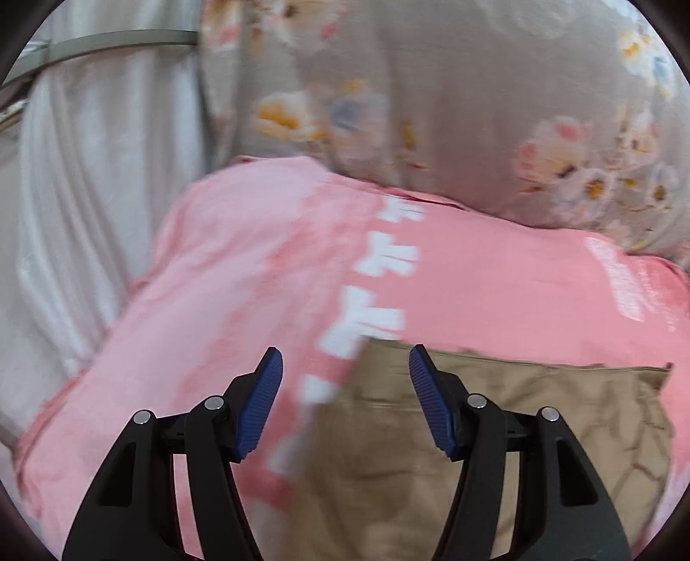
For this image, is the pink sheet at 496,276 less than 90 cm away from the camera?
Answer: Yes
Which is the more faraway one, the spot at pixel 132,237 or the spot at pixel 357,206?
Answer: spot at pixel 357,206
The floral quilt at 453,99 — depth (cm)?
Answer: 38
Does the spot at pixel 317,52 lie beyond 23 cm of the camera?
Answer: Yes
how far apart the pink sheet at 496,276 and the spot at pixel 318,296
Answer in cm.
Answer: 30
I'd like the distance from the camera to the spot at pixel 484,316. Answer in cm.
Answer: 35
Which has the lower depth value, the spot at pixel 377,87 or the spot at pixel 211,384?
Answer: spot at pixel 211,384
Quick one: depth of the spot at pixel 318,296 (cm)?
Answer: 38
